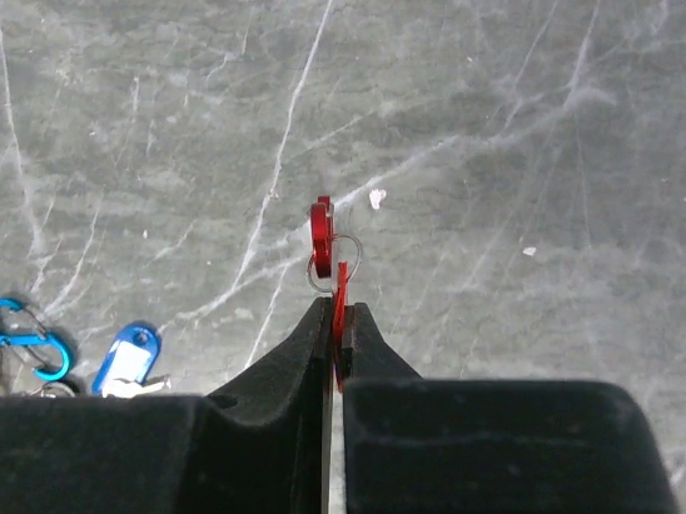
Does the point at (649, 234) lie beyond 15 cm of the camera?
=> yes
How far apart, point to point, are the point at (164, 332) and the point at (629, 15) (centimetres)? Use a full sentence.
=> The real-world distance between the point at (164, 332) and the point at (629, 15) is approximately 26.6 cm.
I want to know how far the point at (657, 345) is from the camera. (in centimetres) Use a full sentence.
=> Measured from the camera, the point at (657, 345) is 23.0 cm away.
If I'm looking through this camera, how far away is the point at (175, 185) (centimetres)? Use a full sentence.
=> The distance from the camera to the point at (175, 185) is 24.2 cm.
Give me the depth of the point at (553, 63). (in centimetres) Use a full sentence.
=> In this image, the depth of the point at (553, 63) is roughly 21.8 cm.
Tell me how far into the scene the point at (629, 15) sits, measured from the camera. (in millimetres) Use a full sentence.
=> Measured from the camera, the point at (629, 15) is 213 mm away.
